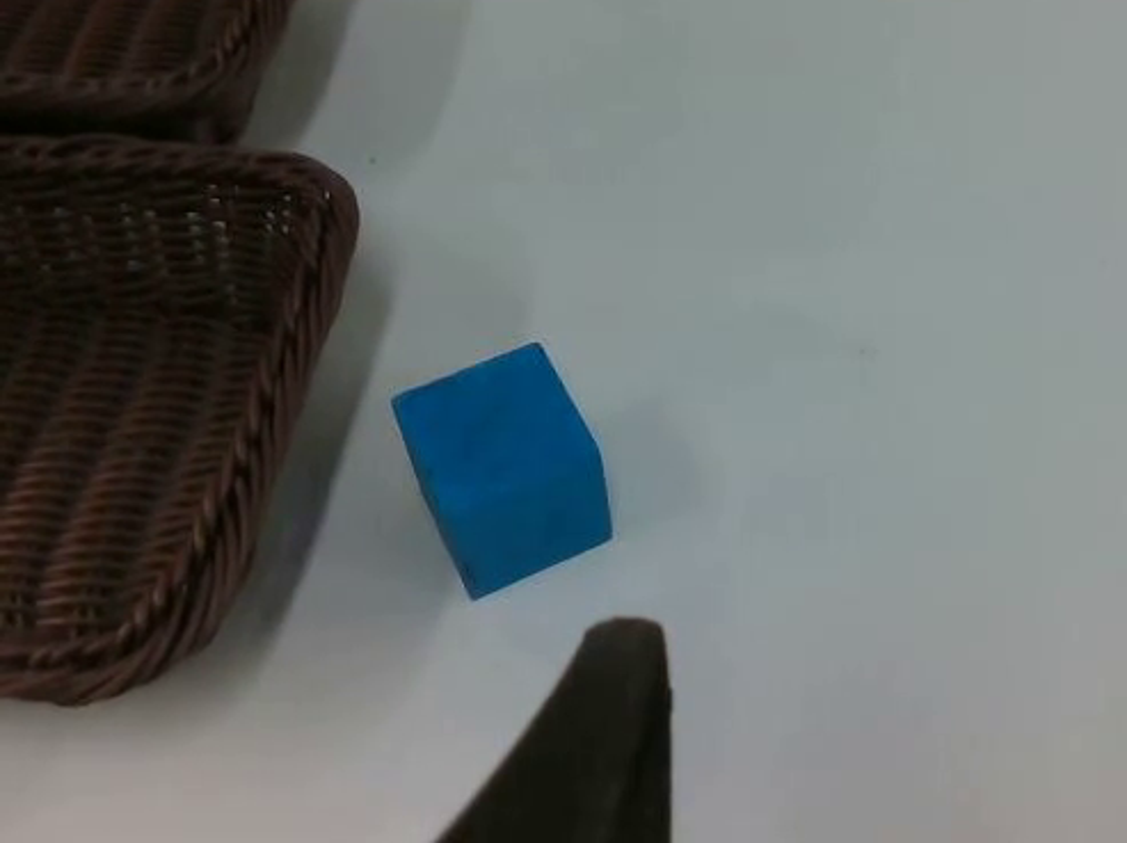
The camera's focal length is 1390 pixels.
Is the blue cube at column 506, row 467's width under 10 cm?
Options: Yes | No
Yes
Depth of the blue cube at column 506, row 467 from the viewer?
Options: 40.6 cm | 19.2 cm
40.6 cm
